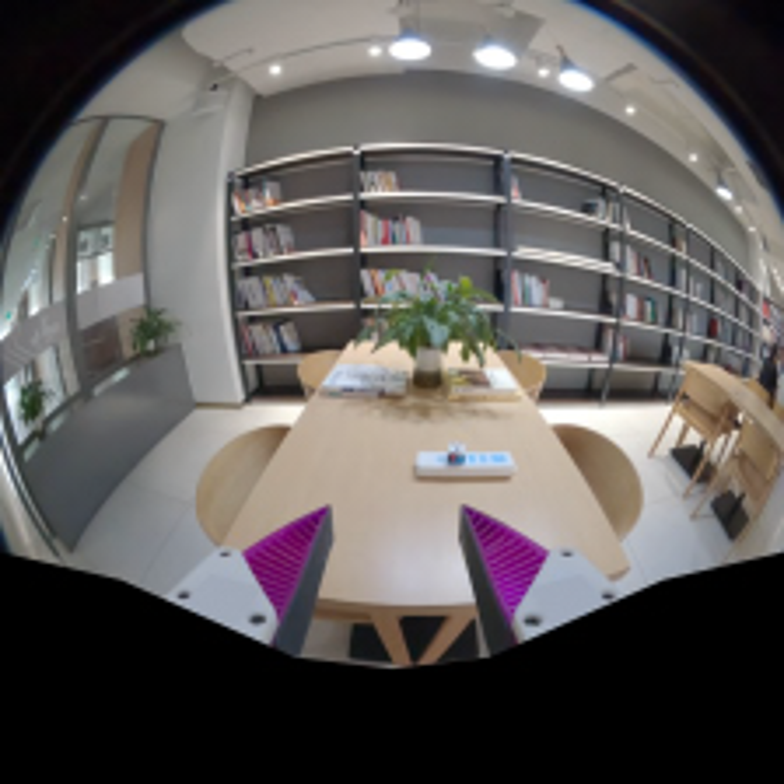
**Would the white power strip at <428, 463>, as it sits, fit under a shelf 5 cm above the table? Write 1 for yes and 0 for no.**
1

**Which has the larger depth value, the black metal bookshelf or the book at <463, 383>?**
The black metal bookshelf.

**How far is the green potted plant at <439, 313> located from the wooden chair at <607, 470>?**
Approximately 65.2 cm.

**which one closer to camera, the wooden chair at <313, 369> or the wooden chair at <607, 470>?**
The wooden chair at <607, 470>.

